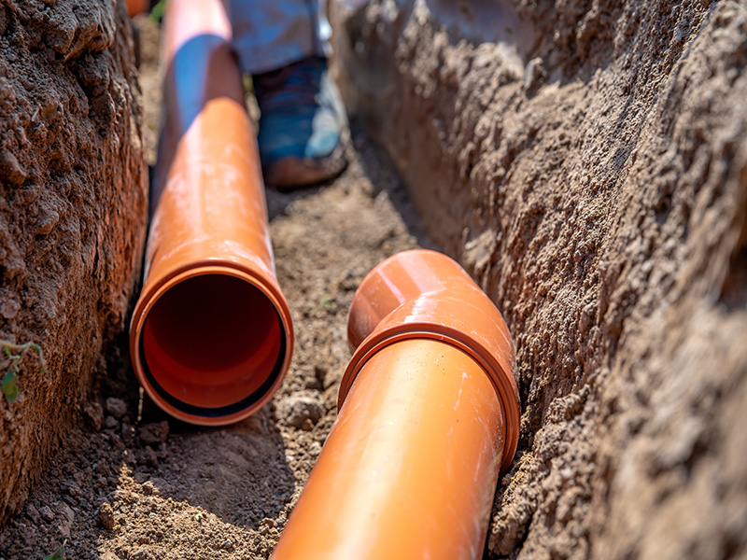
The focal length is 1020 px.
In camera coordinates, the dirt clod at (302, 410) has a depth of 116 cm.
Measured in 3D, the distance from the open pipe end at (211, 349) to the pipe socket joint at (433, 316) is 31 cm.
The z-distance from the camera to the pipe rim at (458, 343) is 98 cm.
Of the pipe socket joint at (433, 316) and the open pipe end at (211, 349), the lower depth value goes to the pipe socket joint.
The distance from the camera to the spot at pixel (35, 241) is 95 cm.
